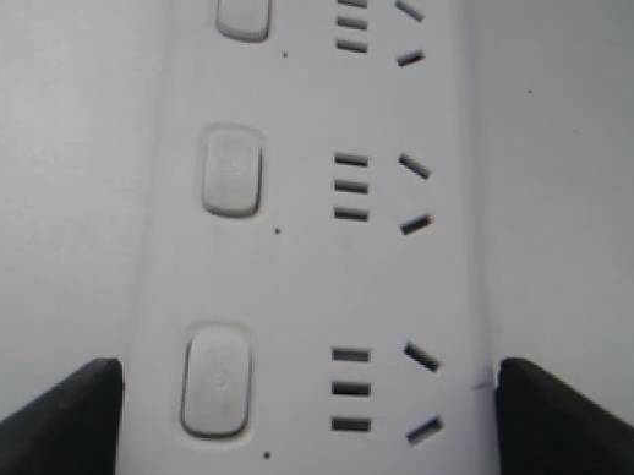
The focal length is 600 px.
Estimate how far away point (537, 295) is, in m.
0.157
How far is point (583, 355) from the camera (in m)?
0.155
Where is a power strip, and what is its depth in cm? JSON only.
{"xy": [306, 443], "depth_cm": 10.7}
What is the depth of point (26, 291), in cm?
12.9
